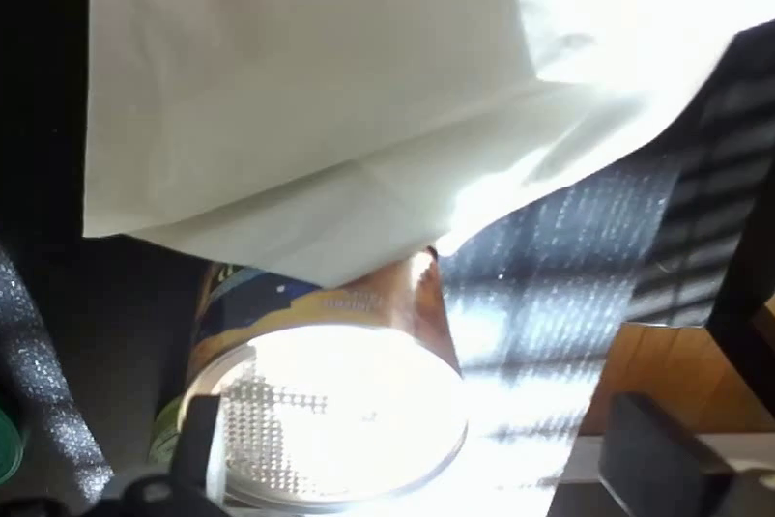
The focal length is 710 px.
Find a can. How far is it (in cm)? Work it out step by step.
Position in the image: (326, 361)
Endpoints: (185, 394), (460, 377)
Size in pixels = √((460 - 185)² + (394 - 377)²) = 276 px
Actual size ≈ 7.6 cm
Depth = focal length × actual size / size in pixels = 710 × 7.6 / 276 = 19.6 cm
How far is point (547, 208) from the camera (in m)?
0.229
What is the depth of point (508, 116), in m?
0.190
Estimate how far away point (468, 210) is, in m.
0.206
